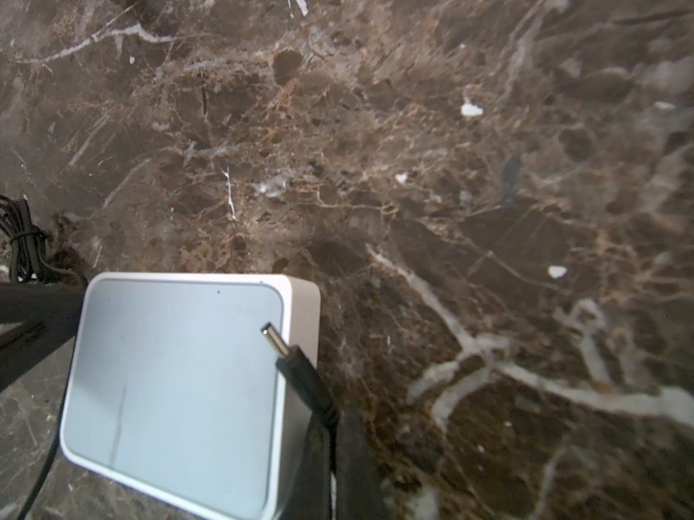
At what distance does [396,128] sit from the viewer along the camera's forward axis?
0.111 m

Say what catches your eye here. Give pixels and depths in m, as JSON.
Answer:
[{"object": "black plug", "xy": [294, 360], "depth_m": 0.080}]

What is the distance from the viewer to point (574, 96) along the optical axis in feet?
0.305

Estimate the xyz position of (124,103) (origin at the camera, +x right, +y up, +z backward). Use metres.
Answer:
(-0.138, 0.091, -0.173)

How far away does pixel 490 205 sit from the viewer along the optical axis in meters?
0.096

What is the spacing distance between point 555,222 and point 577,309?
0.024 metres

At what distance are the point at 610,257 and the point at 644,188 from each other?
0.066 feet

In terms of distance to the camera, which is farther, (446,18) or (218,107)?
(218,107)

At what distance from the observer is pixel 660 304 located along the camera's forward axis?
7.9 cm

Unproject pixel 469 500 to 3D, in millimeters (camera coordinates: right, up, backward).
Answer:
(35, -64, -85)

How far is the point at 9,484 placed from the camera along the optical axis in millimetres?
152

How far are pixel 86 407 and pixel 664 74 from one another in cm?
22.0

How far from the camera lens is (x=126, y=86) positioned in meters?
0.176

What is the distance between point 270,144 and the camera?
13.0 centimetres

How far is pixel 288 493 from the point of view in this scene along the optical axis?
3.29 inches

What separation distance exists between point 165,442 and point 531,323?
121 millimetres

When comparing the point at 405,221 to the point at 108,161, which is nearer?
the point at 405,221

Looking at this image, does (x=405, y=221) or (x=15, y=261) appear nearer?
(x=405, y=221)
